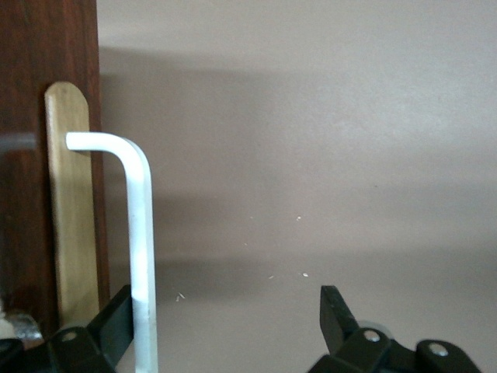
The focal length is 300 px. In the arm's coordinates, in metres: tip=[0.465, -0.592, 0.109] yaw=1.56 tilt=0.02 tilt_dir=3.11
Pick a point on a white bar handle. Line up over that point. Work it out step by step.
White bar handle: pixel (95, 141)
Where the gripper would land: (240, 247)
Error right in the picture ≈ -0.053 m
Error up in the picture ≈ 0.086 m
Picture right, in the arm's axes = (cos(yaw), sin(yaw)) = (cos(1.56), sin(1.56)) = (0.011, 1.000)
Picture up, in the arm's axes = (-sin(yaw), cos(yaw)) = (-1.000, 0.011)
Move = error right · picture right + error up · picture up = -0.053 · (0.011, 1.000) + 0.086 · (-1.000, 0.011) = (-0.087, -0.052) m
Goal = tip + move = (0.465, -0.592) + (-0.087, -0.052) = (0.378, -0.644) m
Length of the move = √((-0.087)² + (-0.052)²) = 0.101 m
Lined up to begin with (within 0.02 m)? 0.101 ≥ 0.02, so no
